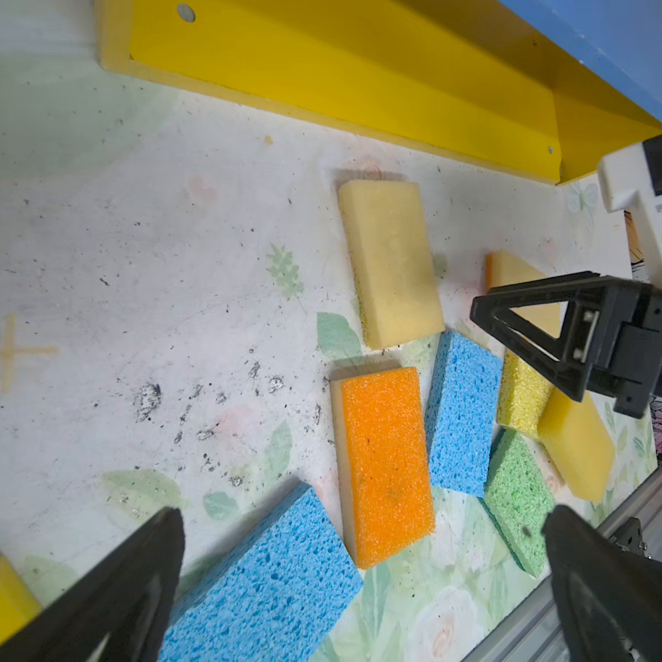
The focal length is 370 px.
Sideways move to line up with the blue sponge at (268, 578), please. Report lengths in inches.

2.1 left

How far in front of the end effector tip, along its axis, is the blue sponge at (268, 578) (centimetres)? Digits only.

6.4

